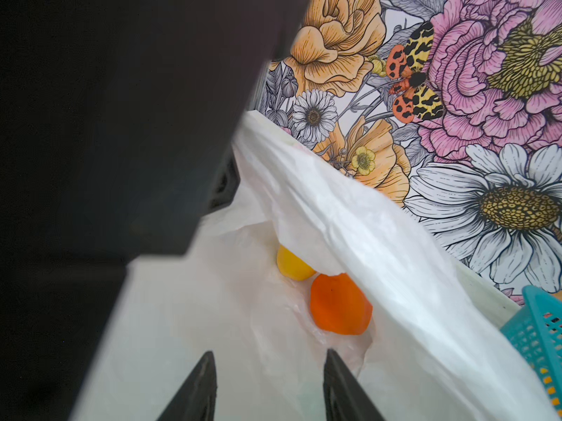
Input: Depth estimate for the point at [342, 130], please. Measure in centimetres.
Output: 58.5 cm
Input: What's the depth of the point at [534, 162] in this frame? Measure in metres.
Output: 0.422 m
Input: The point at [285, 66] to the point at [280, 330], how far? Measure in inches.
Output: 22.8 in
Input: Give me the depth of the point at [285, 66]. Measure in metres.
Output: 0.611 m
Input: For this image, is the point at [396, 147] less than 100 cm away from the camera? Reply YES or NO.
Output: YES
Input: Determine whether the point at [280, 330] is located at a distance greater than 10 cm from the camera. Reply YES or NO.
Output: YES
